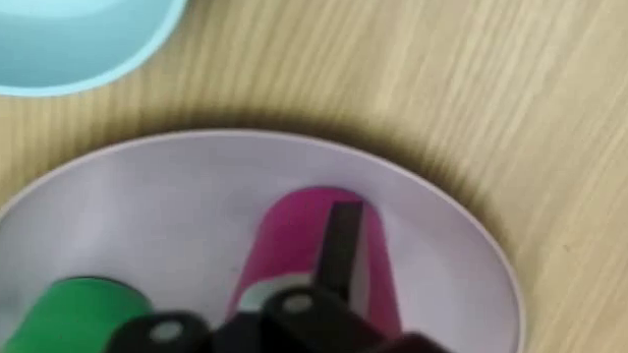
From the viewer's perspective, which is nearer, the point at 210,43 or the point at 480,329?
the point at 210,43

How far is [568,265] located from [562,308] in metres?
0.031

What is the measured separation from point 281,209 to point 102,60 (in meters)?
0.095

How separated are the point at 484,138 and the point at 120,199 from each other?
0.534 ft

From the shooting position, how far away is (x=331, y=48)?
0.960 feet

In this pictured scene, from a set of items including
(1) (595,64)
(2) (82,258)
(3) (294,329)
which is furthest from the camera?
(2) (82,258)

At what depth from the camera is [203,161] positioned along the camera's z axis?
32.6cm

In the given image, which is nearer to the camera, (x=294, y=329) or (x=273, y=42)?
(x=294, y=329)

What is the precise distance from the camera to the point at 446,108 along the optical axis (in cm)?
30.3

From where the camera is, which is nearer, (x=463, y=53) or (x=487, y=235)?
(x=463, y=53)

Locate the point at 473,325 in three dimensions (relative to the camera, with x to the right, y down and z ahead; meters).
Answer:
(0.082, 0.076, 0.376)

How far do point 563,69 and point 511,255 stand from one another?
0.104 meters

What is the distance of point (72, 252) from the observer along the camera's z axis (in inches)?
14.54

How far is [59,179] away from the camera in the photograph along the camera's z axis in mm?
342

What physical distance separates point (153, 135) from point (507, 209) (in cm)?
15.8

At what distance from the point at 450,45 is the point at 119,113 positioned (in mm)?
138

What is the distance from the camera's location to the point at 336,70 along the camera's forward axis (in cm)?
29.8

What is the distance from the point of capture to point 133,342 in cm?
11.1

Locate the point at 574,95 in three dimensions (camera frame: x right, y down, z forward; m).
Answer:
(0.106, -0.033, 0.293)

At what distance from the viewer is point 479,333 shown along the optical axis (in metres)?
0.379

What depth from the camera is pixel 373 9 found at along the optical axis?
28.0 cm

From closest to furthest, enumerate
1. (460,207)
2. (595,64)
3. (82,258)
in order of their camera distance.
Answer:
(595,64) < (460,207) < (82,258)

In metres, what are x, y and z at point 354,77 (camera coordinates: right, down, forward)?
(0.017, -0.040, 0.300)
